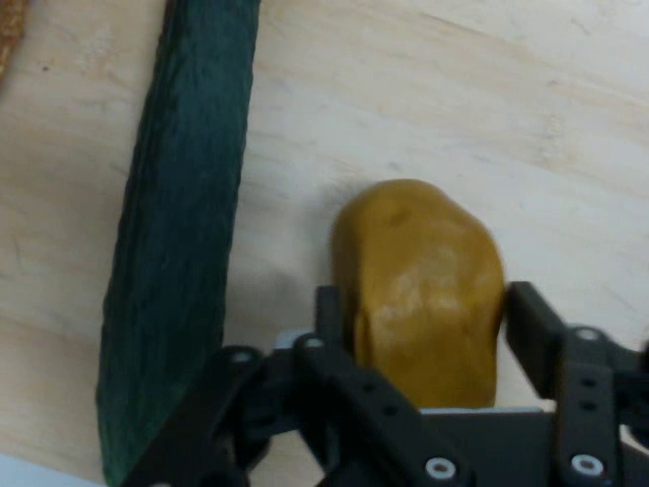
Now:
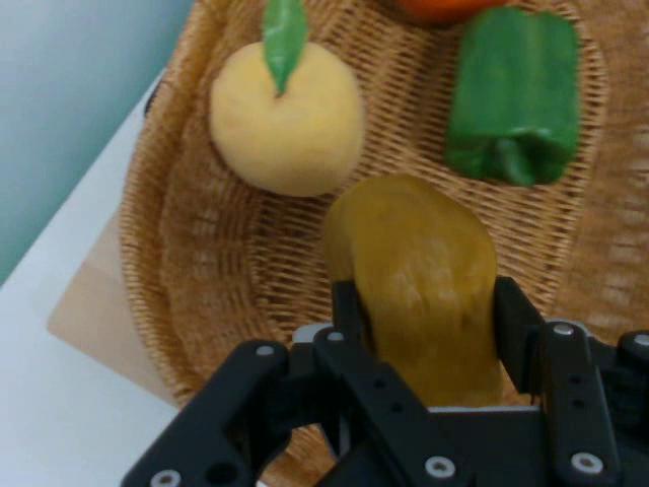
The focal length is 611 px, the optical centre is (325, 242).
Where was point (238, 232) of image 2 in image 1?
out of view
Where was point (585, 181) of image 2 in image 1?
out of view
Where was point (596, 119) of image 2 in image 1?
out of view
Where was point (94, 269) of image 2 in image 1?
out of view
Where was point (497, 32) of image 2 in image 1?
out of view
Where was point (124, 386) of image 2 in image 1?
out of view
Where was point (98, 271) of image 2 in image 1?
out of view
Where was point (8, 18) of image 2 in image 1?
out of view
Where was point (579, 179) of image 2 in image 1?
out of view
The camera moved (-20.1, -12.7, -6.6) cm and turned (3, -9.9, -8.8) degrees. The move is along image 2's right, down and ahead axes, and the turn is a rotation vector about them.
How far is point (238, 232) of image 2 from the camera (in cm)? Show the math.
In image 1: out of view, so can't triangulate
Estimated depth ≈ 34.3 cm
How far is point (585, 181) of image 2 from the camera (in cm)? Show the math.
In image 1: out of view, so can't triangulate
Estimated depth ≈ 34.1 cm
